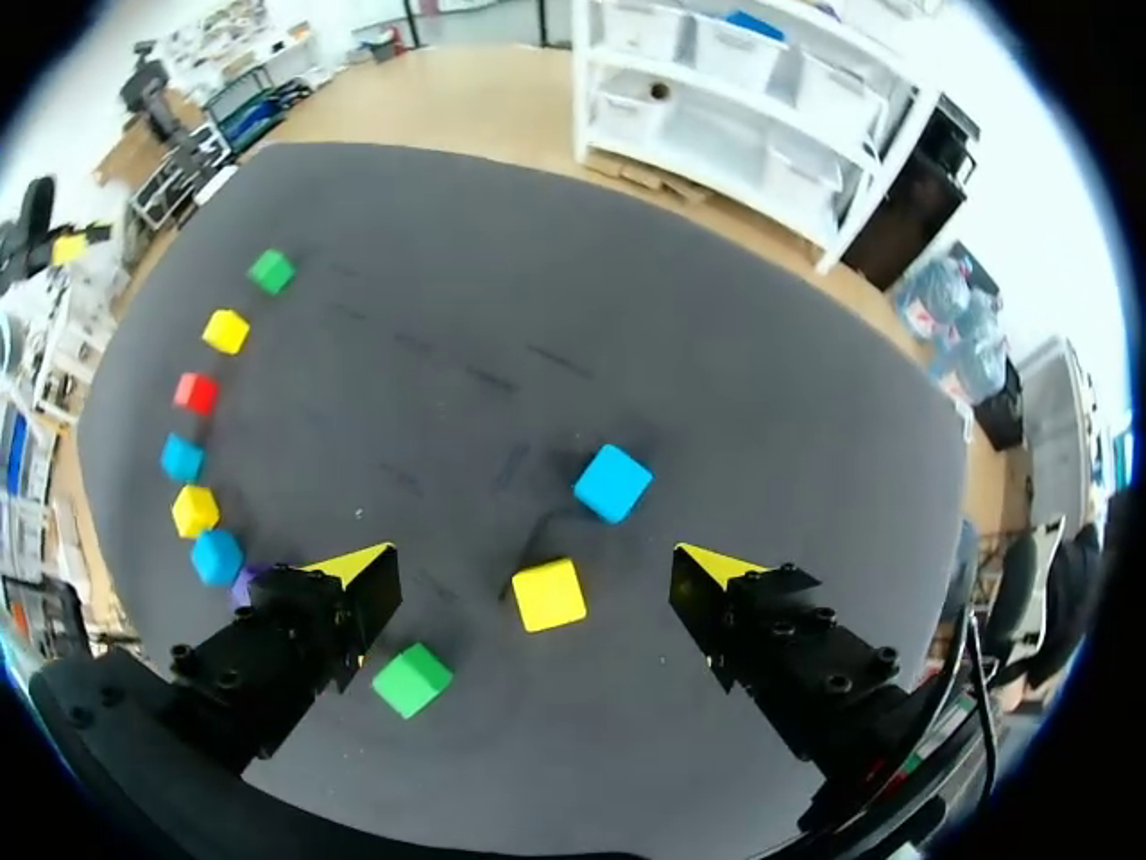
Does the blue cube at pixel 615,479 appear to the left or to the right of the green cube at pixel 416,676 in the frame?
right

quick one: in the image, would the blue cube at pixel 615,479 go down or up to get to the green cube at pixel 416,676?
down

If the gripper fingers can only open to 2 inches, is the blue cube at pixel 615,479 narrow enough to fit between them? True or false?
true

camera frame: the location of the yellow cube at pixel 547,590 relative to the green cube at pixel 416,676, as left/right, up/down, forward/back distances?
2.7 inches to the right; 2.1 inches up; 0.5 inches forward

